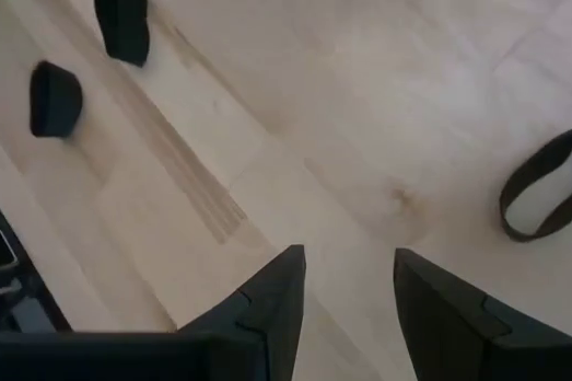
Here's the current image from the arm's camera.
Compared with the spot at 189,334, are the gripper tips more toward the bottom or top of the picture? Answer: top
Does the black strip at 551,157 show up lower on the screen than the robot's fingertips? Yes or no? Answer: no
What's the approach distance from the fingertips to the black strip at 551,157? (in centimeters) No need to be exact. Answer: 5 cm
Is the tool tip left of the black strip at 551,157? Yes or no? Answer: yes
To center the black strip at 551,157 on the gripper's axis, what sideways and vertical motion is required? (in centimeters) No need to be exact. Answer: 9 cm right; 2 cm up
